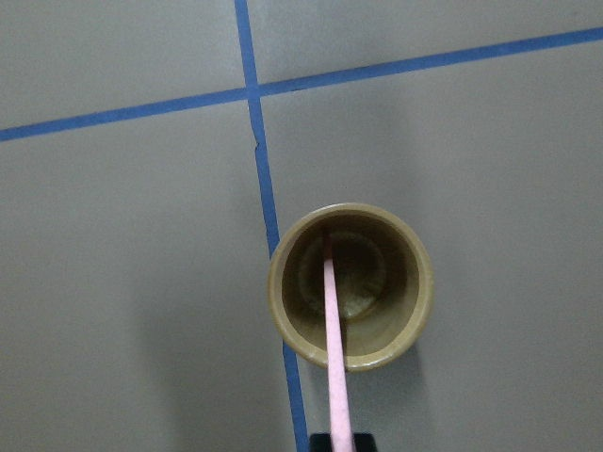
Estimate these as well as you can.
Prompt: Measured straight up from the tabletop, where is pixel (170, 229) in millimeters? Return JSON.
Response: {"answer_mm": 0}

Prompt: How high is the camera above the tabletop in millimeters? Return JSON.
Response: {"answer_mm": 343}

